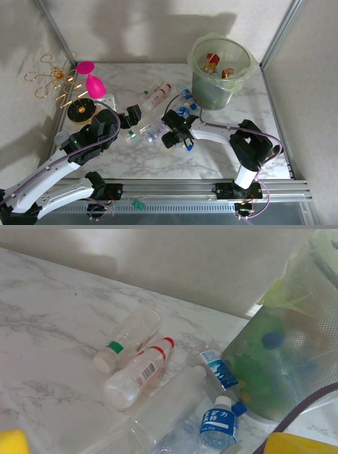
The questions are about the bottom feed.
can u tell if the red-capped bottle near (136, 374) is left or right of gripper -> left
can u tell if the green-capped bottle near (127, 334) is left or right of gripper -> left
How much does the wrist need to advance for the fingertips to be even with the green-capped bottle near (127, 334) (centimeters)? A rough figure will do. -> 34
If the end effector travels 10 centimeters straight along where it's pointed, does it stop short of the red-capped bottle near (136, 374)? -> Yes
